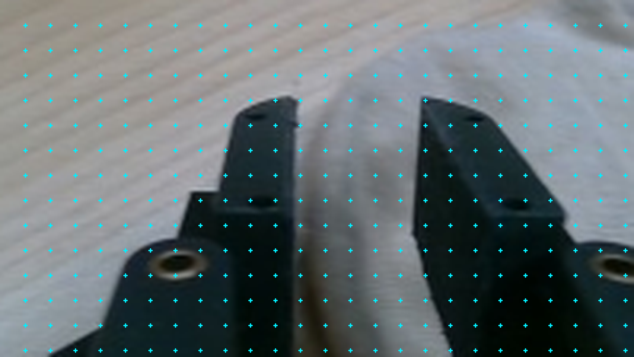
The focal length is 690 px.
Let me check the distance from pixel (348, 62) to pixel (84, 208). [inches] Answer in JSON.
{"estimate_in": 2.7}
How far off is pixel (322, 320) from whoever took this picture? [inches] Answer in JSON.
{"estimate_in": 4.3}
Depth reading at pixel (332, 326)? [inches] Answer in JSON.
{"estimate_in": 4.2}
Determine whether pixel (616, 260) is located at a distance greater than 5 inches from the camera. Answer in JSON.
{"estimate": false}
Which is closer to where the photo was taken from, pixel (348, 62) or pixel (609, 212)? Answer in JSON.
{"estimate": "pixel (609, 212)"}
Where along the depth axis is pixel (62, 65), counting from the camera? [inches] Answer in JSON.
{"estimate_in": 5.9}
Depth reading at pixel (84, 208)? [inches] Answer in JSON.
{"estimate_in": 5.3}
